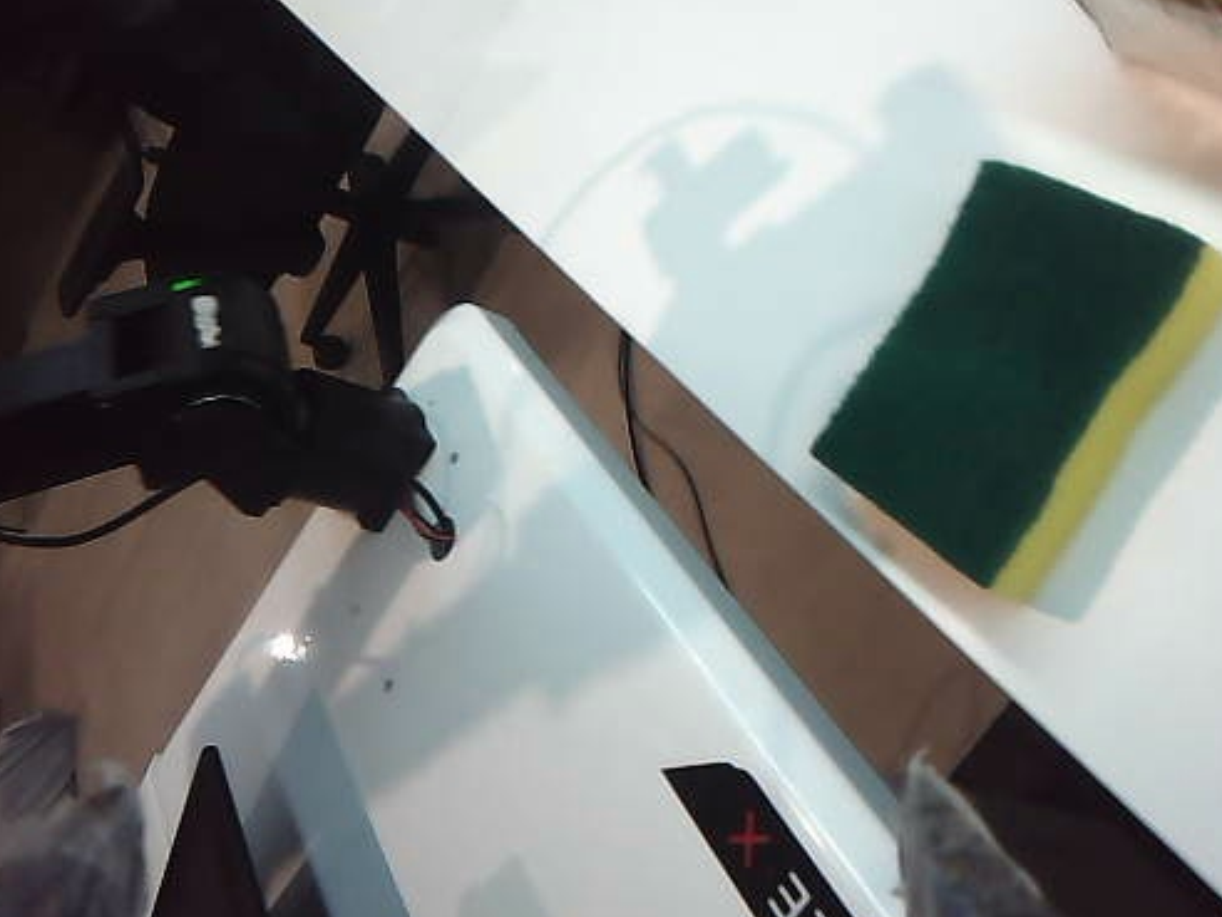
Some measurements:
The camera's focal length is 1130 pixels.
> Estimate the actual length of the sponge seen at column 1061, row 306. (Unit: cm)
About 10.0 cm.
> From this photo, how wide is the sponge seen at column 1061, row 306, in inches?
About 2.7 in, judging by the image.
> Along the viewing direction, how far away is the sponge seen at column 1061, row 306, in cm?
The sponge seen at column 1061, row 306 sits about 29.5 cm away.
